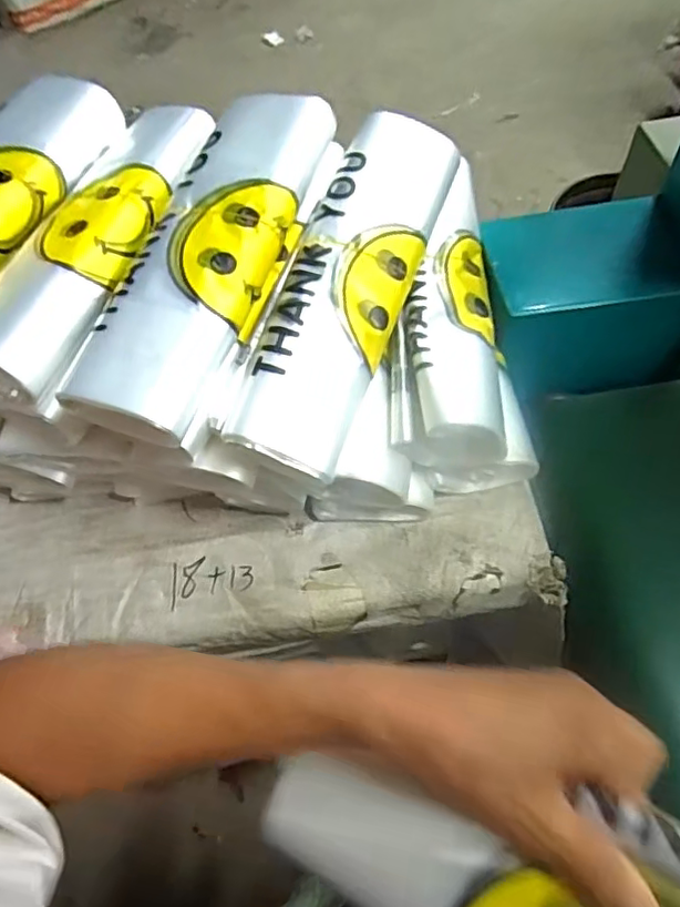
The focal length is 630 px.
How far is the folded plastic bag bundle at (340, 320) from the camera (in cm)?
47.5
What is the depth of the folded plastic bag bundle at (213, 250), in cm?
46.0
